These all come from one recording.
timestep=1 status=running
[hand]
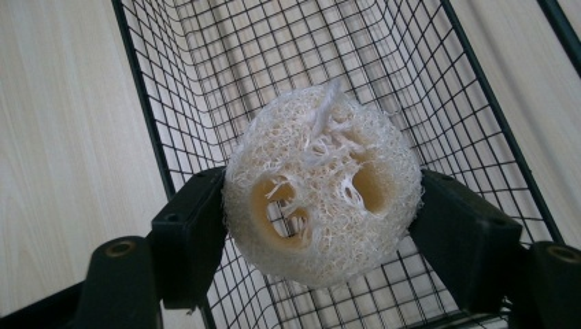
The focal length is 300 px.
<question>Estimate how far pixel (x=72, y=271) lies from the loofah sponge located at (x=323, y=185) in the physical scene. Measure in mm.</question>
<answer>Approx. 237 millimeters</answer>
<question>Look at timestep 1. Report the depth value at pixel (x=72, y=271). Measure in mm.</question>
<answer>Approx. 222 millimeters</answer>
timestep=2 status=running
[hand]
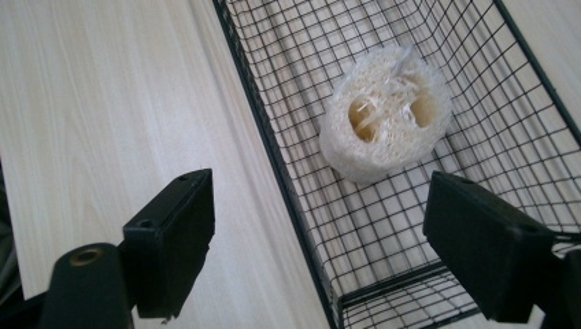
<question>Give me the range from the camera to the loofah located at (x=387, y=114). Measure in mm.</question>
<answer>Approx. 155 millimeters</answer>
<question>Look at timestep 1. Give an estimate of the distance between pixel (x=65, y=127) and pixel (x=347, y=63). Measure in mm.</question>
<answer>Approx. 226 millimeters</answer>
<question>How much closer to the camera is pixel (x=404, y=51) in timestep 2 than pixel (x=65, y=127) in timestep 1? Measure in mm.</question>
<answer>88 millimeters</answer>
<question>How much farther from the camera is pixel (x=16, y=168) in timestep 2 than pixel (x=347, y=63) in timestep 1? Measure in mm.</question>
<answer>54 millimeters</answer>
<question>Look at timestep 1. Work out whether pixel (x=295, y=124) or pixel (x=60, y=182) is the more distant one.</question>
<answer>Pixel (x=60, y=182)</answer>
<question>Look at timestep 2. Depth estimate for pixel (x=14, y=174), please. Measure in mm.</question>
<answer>Approx. 264 millimeters</answer>
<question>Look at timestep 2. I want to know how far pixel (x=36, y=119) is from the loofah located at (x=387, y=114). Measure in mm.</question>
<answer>Approx. 308 millimeters</answer>
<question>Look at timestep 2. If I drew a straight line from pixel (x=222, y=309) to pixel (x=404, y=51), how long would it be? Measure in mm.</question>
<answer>Approx. 212 millimeters</answer>
